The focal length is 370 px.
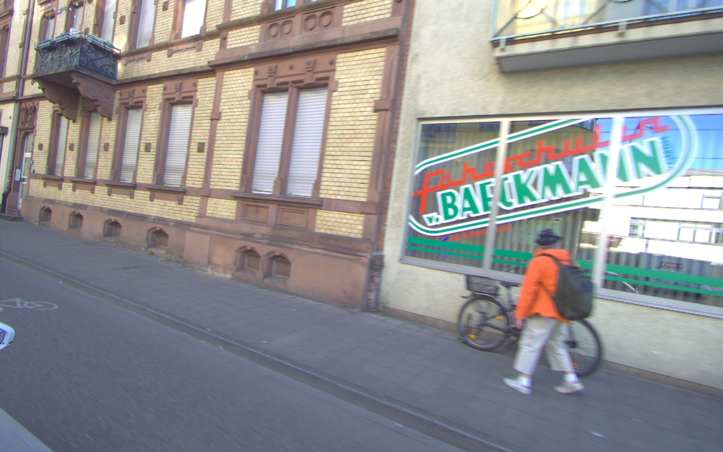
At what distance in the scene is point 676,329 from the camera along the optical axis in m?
4.35

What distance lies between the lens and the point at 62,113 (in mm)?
12016

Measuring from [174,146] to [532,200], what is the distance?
347 inches

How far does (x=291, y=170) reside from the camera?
751cm

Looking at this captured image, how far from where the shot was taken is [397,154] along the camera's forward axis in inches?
248

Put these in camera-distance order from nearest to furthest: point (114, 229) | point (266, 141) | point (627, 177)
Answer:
1. point (627, 177)
2. point (266, 141)
3. point (114, 229)

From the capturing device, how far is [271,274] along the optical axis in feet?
24.5

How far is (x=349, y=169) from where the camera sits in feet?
21.7

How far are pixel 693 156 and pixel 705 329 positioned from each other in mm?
1945

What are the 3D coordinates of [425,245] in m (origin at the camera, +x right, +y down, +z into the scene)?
(1.01, 0.14, 6.04)

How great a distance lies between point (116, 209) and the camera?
1067cm

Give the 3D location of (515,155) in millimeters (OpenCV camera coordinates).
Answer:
(2202, -1116, 5364)

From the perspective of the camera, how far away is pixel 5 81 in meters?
15.1

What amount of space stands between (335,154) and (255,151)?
2.25 m

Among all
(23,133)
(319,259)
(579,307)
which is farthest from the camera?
(23,133)

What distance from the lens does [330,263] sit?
647 cm

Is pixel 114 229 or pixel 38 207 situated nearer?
pixel 114 229

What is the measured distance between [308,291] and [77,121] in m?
11.1

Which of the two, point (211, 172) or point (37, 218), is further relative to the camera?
point (37, 218)

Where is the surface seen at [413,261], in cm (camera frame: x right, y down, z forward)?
(83, 40, 607)

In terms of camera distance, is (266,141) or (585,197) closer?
(585,197)

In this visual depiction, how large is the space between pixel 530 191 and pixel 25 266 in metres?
9.32

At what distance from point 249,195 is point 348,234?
2488 mm
